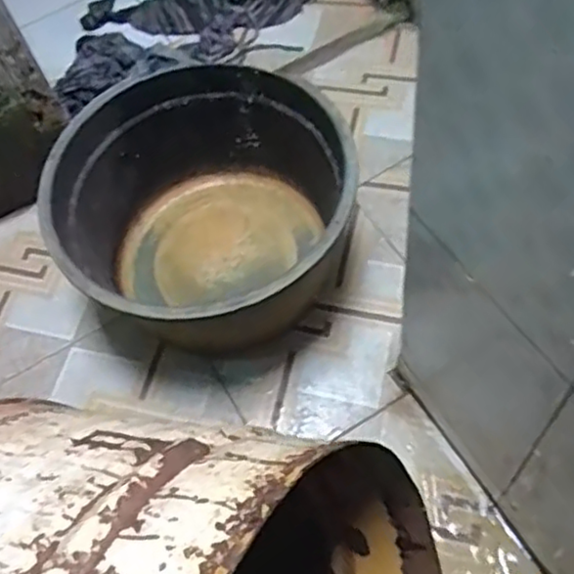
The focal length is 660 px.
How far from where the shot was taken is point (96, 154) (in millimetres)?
1147

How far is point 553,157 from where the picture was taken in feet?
1.521

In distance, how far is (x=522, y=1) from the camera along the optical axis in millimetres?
401

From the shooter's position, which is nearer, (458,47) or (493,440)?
(458,47)

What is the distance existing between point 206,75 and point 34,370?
61.5 centimetres

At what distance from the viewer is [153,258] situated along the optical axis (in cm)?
129.0

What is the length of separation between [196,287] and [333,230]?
42.3 centimetres

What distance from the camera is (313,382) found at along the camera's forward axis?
1.163 meters

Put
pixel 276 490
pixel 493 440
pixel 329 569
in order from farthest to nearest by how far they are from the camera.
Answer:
pixel 493 440 > pixel 329 569 > pixel 276 490

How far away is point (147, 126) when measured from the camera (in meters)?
1.181

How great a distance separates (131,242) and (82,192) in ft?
0.509

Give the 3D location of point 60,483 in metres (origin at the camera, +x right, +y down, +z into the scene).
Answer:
(-0.176, 0.152, 0.516)

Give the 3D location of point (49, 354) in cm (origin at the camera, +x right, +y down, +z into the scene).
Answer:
(-44.0, 12.5, 122.6)

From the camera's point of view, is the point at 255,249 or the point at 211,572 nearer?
the point at 211,572

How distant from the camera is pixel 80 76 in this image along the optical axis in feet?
4.671

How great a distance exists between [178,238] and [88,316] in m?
0.228

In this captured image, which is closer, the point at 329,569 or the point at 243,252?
the point at 329,569

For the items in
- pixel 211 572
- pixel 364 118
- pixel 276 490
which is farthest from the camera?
pixel 364 118

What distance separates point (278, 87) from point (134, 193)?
0.335m

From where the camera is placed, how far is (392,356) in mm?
1160

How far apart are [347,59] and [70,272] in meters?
0.846

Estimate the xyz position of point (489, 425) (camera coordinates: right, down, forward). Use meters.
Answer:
(0.299, 0.205, 0.996)

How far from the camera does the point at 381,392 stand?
1.142 metres
